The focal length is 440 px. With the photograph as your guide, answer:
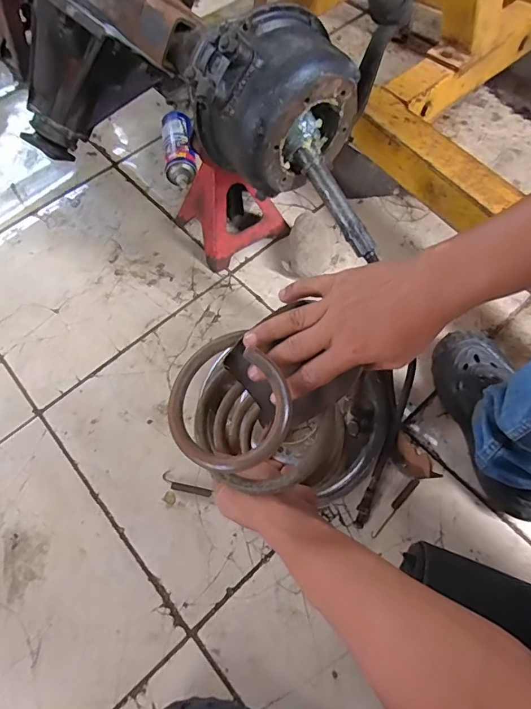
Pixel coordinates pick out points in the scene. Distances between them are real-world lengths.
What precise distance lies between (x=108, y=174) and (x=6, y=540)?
28.75 inches

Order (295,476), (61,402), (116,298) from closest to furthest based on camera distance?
(295,476) → (61,402) → (116,298)

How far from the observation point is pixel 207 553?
611mm

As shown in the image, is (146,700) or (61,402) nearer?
(146,700)

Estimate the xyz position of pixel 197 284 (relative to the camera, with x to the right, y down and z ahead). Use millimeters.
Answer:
(-126, -129, 818)

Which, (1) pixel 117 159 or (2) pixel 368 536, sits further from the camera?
(1) pixel 117 159

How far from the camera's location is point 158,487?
65.4cm

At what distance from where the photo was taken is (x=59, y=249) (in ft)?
2.820

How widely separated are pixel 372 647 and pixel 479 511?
1.362 ft

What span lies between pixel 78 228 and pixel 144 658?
0.747 metres

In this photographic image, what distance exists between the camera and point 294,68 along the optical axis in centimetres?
46.1

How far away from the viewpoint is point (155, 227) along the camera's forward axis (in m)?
0.881

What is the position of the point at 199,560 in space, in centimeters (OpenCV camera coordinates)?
(-9.1, 28.2, 60.8)

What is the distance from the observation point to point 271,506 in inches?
14.55

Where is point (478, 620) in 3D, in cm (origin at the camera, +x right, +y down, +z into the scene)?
(13.3, 16.6, 27.6)

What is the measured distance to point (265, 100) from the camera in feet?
1.527

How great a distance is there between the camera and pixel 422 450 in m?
0.667

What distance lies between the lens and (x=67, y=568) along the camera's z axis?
0.605m

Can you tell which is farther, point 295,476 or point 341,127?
point 341,127

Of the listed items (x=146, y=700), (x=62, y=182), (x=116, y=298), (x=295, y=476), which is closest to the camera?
(x=295, y=476)

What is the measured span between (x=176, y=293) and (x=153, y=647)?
0.543 meters

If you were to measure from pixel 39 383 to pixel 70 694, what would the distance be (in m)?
0.438

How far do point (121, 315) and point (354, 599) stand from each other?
628 millimetres
